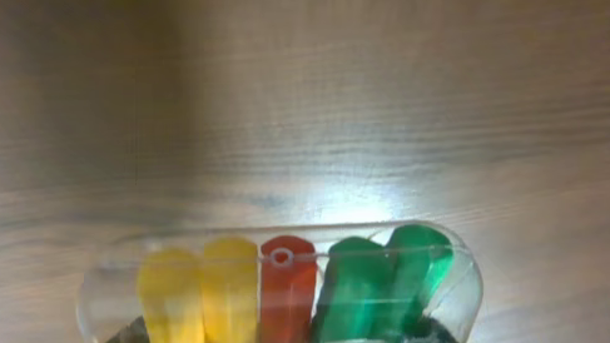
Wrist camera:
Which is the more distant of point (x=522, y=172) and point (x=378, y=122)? point (x=522, y=172)
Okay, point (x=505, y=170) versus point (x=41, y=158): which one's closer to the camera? point (x=41, y=158)
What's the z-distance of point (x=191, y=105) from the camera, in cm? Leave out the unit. 15.3
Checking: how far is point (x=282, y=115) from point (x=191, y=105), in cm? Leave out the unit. 3.6
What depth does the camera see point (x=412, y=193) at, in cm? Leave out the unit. 19.1
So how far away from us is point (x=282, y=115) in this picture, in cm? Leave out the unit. 16.3
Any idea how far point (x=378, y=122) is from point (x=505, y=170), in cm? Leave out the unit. 7.2
